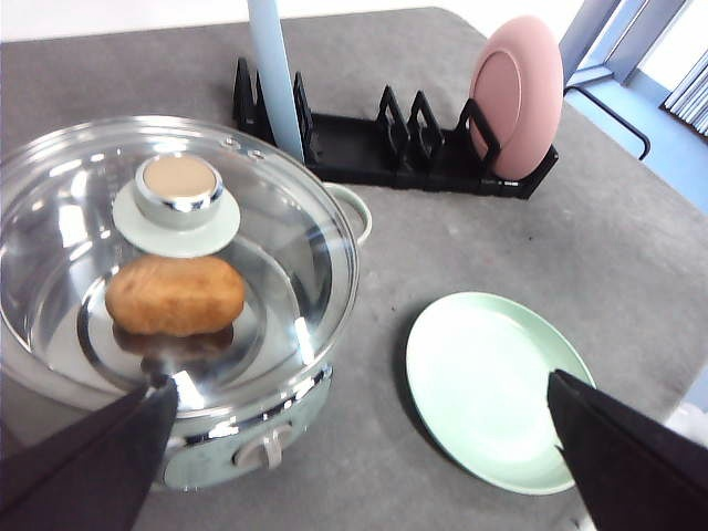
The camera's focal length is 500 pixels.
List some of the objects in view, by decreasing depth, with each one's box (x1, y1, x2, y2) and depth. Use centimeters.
1. black dish rack: [232, 58, 559, 199]; 65.9 cm
2. pink plate: [470, 15, 563, 180]; 57.5 cm
3. green plate: [406, 292, 594, 494]; 50.6 cm
4. glass pot lid: [0, 116, 357, 416]; 36.6 cm

